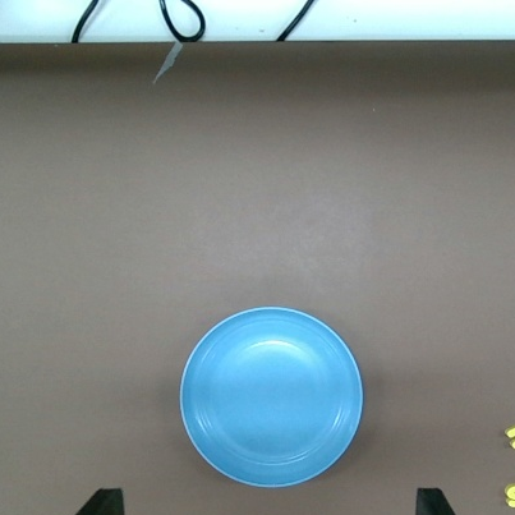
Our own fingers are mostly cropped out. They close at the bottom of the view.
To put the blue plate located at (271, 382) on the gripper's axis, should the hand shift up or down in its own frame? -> down
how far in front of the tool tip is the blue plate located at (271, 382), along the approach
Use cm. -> 39.1 centimeters
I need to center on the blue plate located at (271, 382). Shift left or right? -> left
